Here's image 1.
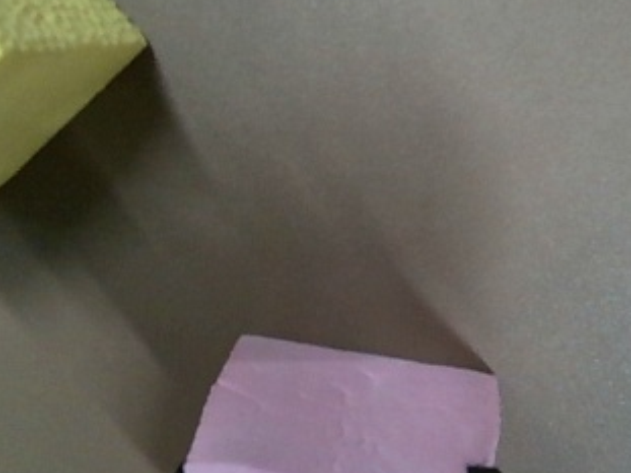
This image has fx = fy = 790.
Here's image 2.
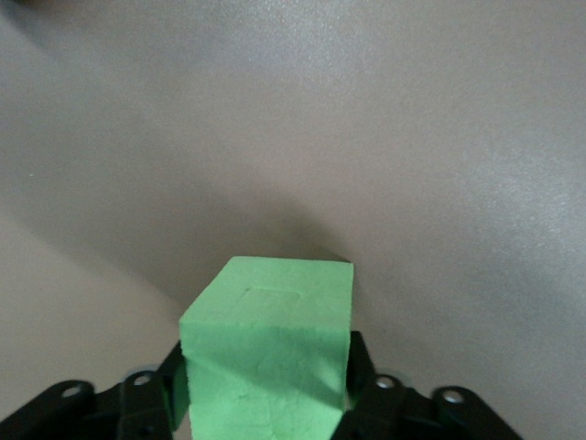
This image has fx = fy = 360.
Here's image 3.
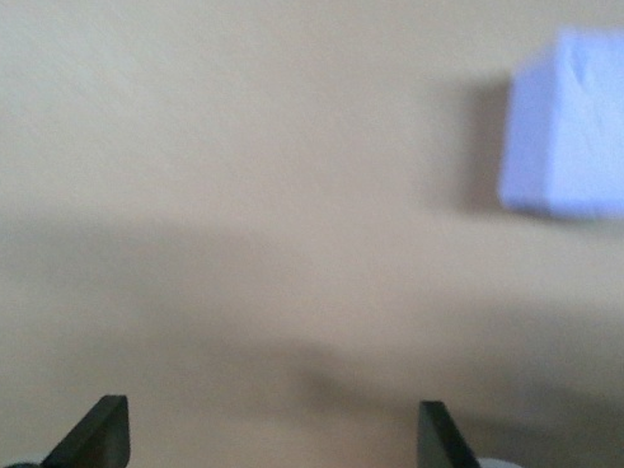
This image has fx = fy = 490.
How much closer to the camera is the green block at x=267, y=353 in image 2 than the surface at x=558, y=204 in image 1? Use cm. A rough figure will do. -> 5cm
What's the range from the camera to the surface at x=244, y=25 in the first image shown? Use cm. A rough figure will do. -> about 18cm
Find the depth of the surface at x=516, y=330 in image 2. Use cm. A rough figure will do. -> about 17cm
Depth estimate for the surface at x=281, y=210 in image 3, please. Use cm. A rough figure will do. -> about 25cm
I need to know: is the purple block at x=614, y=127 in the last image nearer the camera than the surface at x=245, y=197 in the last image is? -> yes
